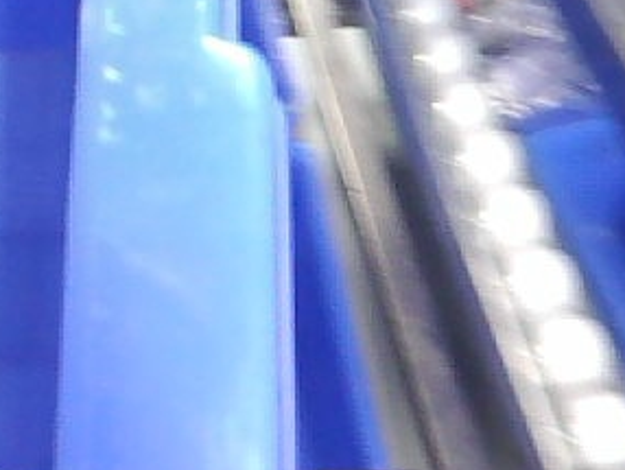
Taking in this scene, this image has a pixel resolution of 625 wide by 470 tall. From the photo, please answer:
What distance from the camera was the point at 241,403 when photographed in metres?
0.110

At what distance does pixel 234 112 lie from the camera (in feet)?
0.375

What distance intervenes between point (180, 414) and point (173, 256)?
1.7 cm

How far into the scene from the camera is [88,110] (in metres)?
0.116

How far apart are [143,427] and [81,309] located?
0.049 feet

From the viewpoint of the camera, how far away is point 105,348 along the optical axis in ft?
0.367

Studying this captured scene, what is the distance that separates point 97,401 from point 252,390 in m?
0.016

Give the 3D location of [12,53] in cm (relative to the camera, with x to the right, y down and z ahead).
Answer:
(-9.2, -5.6, 32.3)

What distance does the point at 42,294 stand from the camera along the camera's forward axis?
0.302m

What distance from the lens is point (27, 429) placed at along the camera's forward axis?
0.289 meters

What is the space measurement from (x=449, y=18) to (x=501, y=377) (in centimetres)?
22.8

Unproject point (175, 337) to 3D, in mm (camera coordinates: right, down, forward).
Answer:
(-14, 11, 113)

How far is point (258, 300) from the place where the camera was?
0.116 metres

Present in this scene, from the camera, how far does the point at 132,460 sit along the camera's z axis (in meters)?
0.106

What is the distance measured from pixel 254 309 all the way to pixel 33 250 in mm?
201

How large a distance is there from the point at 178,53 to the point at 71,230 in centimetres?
2.2

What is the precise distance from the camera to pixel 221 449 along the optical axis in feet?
0.353

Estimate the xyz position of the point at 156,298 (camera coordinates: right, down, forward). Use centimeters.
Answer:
(-1.7, 0.7, 11.4)
